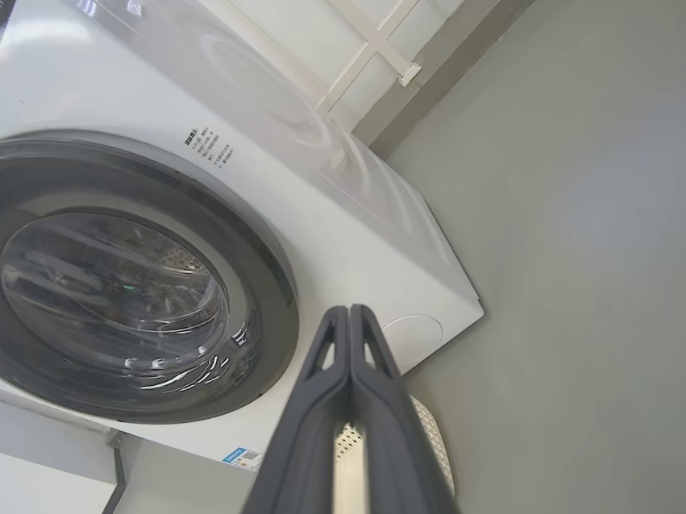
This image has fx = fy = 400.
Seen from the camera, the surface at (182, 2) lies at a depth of 21.3 inches.
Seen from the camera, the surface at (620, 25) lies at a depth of 28.0 inches.
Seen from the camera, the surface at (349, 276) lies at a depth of 20.6 inches.
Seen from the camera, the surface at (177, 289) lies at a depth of 21.5 inches.
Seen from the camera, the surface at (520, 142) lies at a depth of 30.3 inches.
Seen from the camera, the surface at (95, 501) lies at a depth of 60.2 inches.
